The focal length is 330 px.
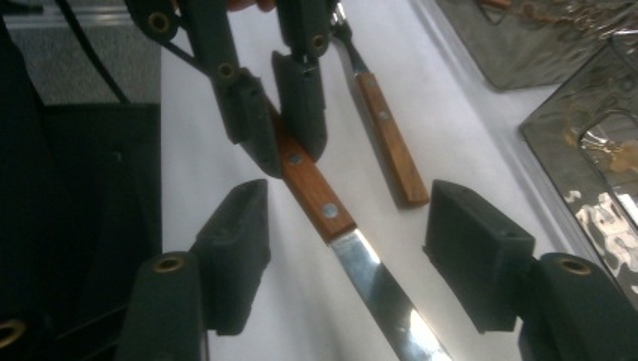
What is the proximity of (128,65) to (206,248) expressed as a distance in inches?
44.86

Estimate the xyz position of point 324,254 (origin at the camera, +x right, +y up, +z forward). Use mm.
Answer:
(3, -39, 172)

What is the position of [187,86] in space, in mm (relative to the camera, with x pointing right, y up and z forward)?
(-85, 61, 210)

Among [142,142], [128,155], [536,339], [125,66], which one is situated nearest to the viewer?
[536,339]

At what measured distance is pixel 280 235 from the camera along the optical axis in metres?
0.17

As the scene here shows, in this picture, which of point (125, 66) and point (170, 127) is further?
point (125, 66)

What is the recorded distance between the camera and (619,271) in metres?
0.18

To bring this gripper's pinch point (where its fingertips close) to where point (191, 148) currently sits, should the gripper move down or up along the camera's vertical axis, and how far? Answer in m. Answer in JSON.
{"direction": "up", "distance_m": 0.025}

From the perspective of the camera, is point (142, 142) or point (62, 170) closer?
point (62, 170)

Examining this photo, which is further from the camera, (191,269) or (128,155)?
(128,155)

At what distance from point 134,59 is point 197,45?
1.10 m

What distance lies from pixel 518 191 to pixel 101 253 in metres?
0.26

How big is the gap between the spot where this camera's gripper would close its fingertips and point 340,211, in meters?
0.01

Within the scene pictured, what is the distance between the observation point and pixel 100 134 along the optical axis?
0.975ft

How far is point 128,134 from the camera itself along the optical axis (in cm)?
30.3

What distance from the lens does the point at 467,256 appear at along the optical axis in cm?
8.1

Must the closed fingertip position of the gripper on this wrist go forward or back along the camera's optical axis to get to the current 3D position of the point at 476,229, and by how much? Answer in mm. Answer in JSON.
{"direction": "back", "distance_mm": 36}

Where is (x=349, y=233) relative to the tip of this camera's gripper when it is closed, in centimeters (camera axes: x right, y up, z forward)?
(0.3, -1.3, 0.9)

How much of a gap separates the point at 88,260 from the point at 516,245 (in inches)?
8.23

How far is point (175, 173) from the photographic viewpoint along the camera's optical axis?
0.18 metres

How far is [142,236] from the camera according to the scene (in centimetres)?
20.0

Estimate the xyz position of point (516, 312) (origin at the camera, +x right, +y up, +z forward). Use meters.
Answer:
(0.043, -0.029, 0.071)

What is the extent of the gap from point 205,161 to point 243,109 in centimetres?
8.5

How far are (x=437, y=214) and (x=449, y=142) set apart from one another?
14.3 cm

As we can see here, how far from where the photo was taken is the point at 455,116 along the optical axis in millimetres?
234

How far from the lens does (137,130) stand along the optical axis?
0.31 m

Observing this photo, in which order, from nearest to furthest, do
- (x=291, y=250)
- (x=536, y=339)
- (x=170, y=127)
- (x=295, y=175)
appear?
(x=536, y=339)
(x=295, y=175)
(x=291, y=250)
(x=170, y=127)
